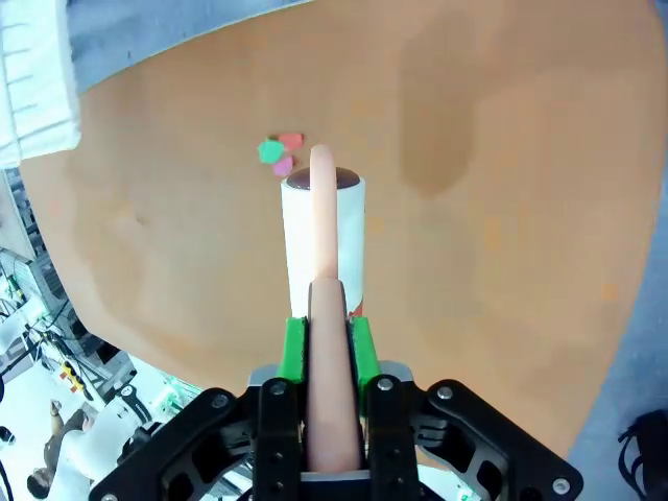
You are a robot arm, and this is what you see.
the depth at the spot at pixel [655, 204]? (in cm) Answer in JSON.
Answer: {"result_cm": 22.1}
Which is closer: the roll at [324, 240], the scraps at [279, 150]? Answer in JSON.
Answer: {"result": "roll"}
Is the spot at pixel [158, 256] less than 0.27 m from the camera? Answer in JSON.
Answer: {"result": false}
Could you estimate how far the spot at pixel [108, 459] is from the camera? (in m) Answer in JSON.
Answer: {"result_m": 0.770}
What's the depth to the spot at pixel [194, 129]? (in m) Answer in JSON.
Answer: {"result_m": 0.399}
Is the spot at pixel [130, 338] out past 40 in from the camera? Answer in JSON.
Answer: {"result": false}
